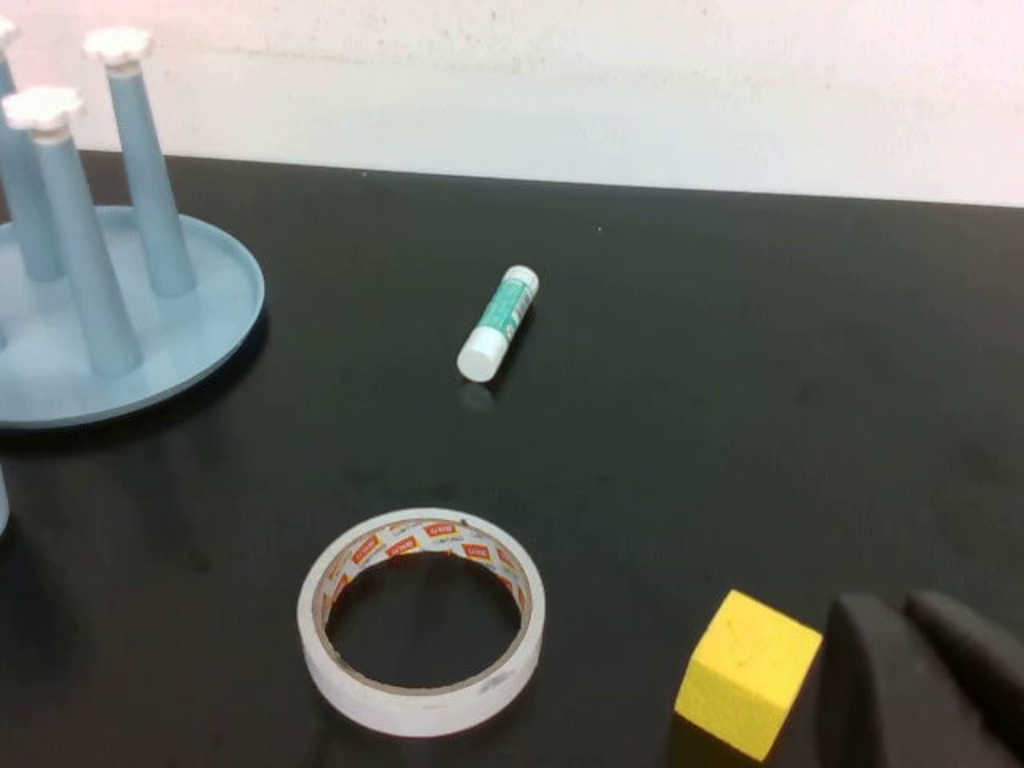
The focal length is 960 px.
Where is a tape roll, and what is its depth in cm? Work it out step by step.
Location: (392, 711)
Endpoints: (298, 622), (543, 622)
Size in pixels = 543 − 298 = 245 px
Actual size ≈ 9.2 cm
Depth = focal length × actual size ÷ size in pixels = 960 × 9.2 ÷ 245 = 36.0 cm
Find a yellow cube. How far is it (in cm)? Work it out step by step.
Location: (752, 660)
Endpoints: (715, 735), (776, 612)
Size in pixels = √((776 − 715)² + (735 − 612)²) = 137 px
Actual size ≈ 5.0 cm
Depth = focal length × actual size ÷ size in pixels = 960 × 5.0 ÷ 137 = 35.0 cm
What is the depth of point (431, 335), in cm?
54.0
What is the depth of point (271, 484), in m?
0.45
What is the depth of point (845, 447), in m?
0.49
